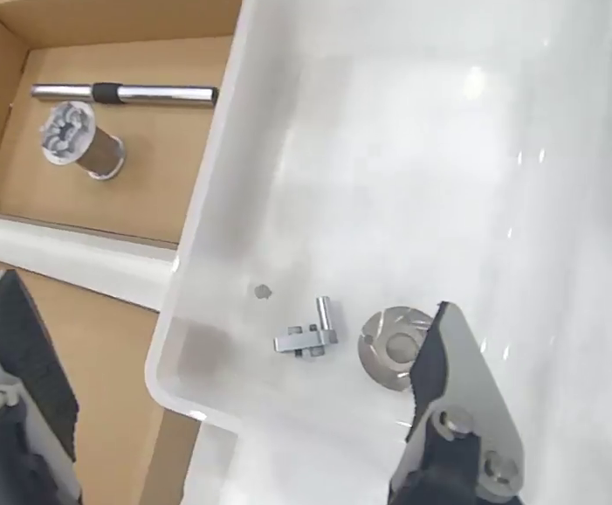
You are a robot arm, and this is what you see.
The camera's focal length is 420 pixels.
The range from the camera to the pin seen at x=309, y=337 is 30 centimeters.
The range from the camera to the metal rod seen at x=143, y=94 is 38 centimeters.
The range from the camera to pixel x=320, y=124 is 34 centimeters.
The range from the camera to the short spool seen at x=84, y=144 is 32 centimeters.
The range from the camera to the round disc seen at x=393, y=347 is 28 centimeters.
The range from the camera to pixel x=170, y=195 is 36 centimeters.
